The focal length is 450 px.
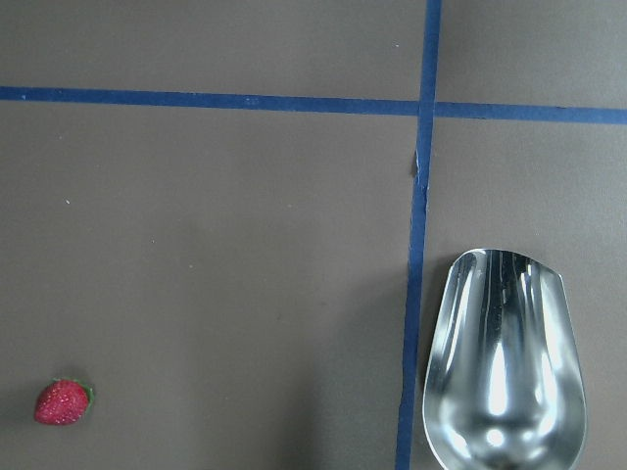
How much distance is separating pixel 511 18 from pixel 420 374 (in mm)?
249

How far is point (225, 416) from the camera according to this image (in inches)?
12.81

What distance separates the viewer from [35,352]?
0.334m

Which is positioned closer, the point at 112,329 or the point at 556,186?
the point at 556,186

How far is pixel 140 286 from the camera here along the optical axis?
0.326 metres

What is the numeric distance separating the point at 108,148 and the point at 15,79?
8.6 centimetres

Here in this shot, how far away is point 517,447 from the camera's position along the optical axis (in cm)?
28.9

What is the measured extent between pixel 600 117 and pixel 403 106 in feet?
0.427

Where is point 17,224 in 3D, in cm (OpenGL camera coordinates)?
(-21.8, 0.6, -33.1)

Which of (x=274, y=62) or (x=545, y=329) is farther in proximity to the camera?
(x=274, y=62)

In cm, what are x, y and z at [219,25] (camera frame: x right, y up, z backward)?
(-6.6, 14.5, -31.6)

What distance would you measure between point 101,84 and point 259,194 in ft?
0.453

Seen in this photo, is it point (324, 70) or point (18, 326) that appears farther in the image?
point (18, 326)

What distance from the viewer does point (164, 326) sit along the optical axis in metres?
0.326

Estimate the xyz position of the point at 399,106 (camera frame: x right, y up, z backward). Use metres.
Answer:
(0.058, 0.087, -0.309)

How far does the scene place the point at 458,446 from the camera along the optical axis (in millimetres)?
292

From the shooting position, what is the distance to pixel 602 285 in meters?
0.304

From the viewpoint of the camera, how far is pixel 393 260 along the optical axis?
31.3 cm

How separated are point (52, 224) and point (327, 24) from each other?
0.243 m

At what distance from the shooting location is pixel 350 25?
31.0cm
